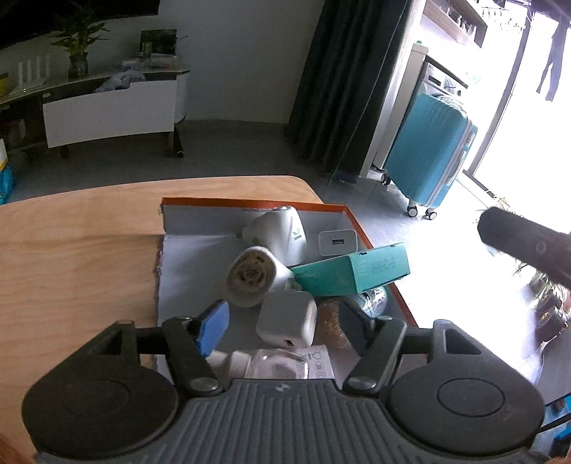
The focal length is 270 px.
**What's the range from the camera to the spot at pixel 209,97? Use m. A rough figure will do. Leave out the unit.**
1.28

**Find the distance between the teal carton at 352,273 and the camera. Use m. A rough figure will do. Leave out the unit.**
0.19

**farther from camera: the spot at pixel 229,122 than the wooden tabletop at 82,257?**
yes

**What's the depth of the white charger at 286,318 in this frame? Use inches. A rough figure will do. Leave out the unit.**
8

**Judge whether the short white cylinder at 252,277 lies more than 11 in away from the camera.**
no

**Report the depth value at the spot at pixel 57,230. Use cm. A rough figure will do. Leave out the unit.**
24

